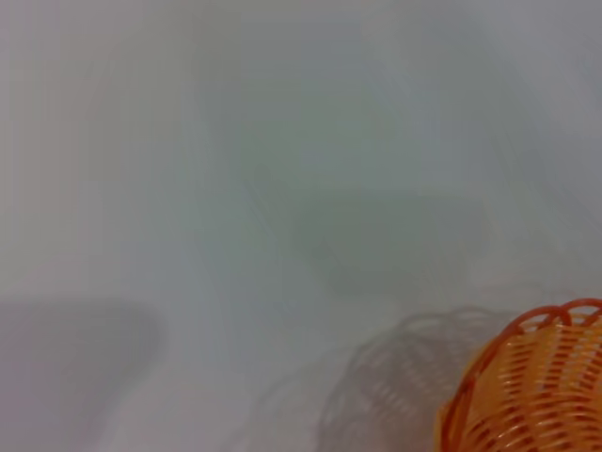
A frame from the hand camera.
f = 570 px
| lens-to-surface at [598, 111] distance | 41 centimeters |
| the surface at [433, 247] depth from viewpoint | 30 centimeters |
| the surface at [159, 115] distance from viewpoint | 29 centimeters |
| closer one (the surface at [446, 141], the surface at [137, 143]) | the surface at [137, 143] |
